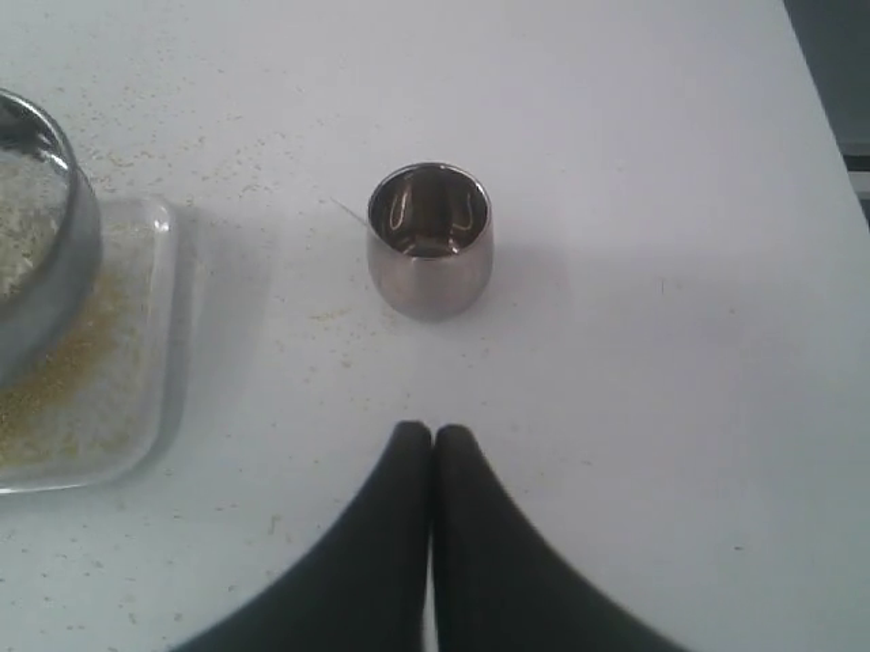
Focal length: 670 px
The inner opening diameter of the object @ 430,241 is 6.1 centimeters.
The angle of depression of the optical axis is 61 degrees.
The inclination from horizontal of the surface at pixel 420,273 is 90 degrees.
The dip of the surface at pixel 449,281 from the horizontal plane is 89 degrees.
